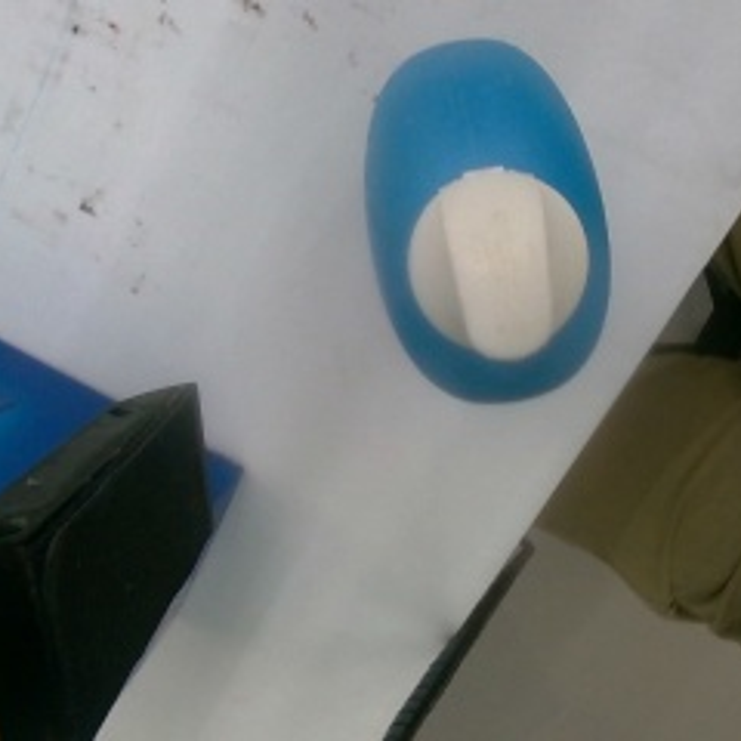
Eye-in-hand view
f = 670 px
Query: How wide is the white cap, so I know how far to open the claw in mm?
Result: 32 millimeters.
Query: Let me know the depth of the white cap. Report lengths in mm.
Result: 112 millimeters.
